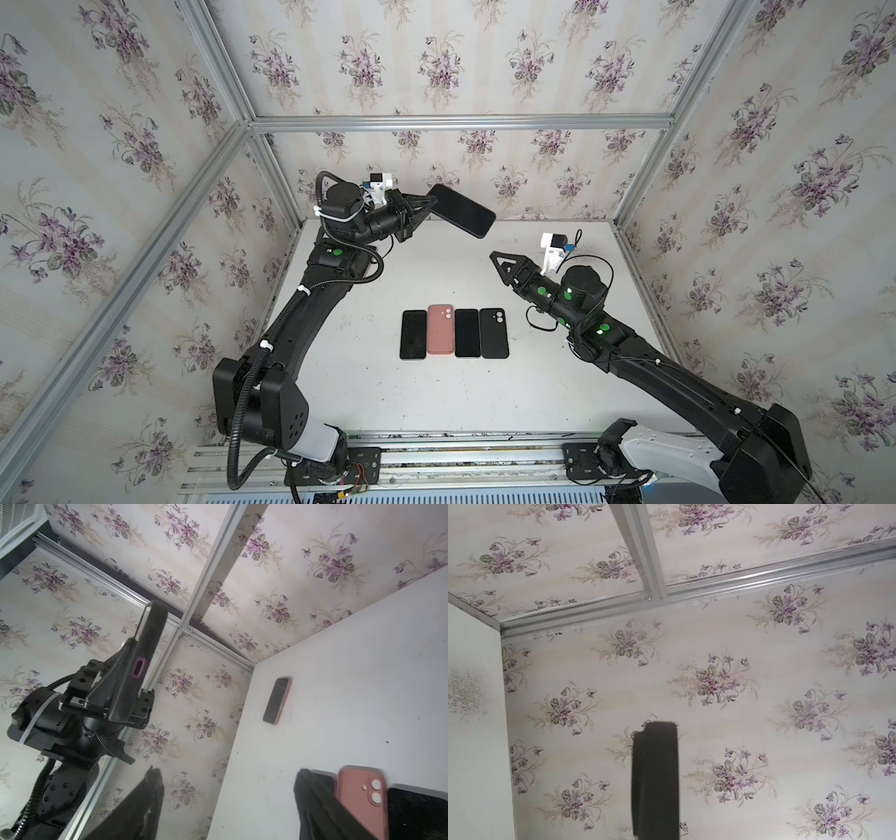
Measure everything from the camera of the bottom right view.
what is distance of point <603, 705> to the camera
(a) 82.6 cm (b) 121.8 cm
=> a
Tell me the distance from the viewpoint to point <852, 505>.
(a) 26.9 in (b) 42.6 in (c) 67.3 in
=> a
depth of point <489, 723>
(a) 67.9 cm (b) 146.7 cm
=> a
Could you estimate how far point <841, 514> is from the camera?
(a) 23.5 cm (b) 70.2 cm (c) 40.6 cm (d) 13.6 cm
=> b
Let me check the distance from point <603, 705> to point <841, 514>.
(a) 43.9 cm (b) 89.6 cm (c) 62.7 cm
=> c
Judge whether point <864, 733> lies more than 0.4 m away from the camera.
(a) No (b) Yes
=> b
